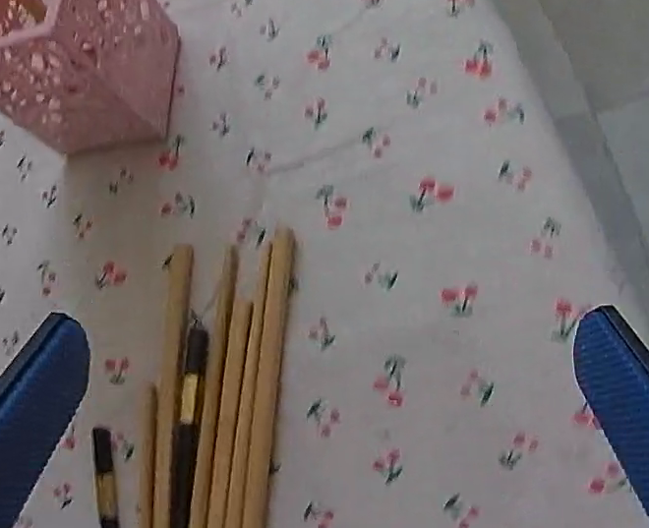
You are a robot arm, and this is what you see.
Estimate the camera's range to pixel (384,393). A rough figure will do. ~227 millimetres.
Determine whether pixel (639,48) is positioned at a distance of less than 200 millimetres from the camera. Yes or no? No.
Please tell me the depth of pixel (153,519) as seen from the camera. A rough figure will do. ~234 millimetres.
